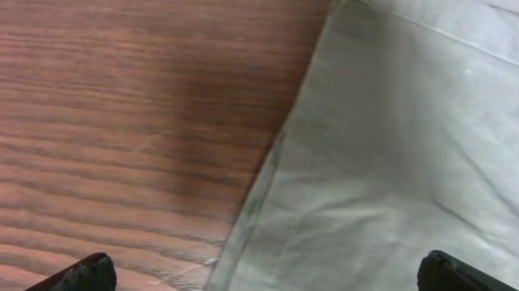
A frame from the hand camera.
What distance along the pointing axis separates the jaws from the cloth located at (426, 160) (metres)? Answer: 0.078 m
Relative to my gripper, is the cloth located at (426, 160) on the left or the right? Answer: right
